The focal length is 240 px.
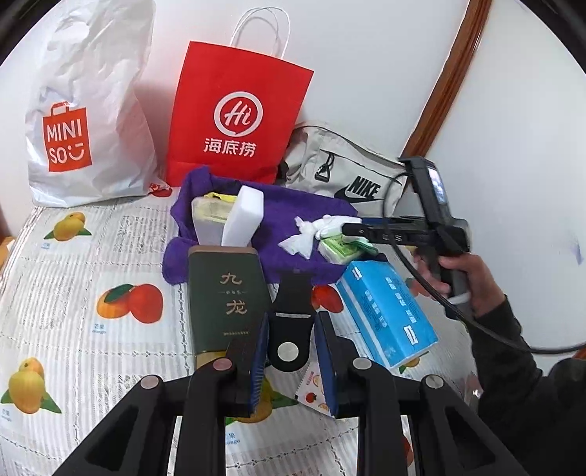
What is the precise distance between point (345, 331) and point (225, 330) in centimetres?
18.5

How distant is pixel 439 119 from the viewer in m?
0.629

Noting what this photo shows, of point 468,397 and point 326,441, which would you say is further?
point 468,397

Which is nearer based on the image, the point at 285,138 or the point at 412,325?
the point at 412,325

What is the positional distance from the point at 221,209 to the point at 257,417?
0.933ft

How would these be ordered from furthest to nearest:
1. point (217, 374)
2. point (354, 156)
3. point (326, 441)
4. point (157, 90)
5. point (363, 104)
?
point (363, 104) → point (354, 156) → point (157, 90) → point (326, 441) → point (217, 374)

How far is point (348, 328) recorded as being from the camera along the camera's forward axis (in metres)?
0.309

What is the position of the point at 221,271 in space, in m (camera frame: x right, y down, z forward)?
(-0.070, 0.032, 0.227)

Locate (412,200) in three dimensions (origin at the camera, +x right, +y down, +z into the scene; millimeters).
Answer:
(422, -140, 774)

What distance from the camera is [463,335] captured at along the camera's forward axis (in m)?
0.378

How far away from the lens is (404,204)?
80.5cm

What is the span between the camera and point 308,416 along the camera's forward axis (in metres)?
0.195

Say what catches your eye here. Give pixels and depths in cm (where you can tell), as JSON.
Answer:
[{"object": "white Miniso bag", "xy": [83, 110]}, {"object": "fruit-print tablecloth", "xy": [79, 298]}, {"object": "red paper bag", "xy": [236, 114], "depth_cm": 37.0}, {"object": "dark green box", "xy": [226, 295], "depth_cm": 20.8}, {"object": "blue tissue pack", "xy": [385, 314], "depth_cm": 27.4}]

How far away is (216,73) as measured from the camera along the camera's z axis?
30.6 centimetres

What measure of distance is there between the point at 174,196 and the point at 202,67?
0.761 feet

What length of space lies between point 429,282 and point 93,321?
1.341 feet

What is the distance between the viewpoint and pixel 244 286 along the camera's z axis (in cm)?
22.4

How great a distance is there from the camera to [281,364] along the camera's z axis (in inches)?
4.21
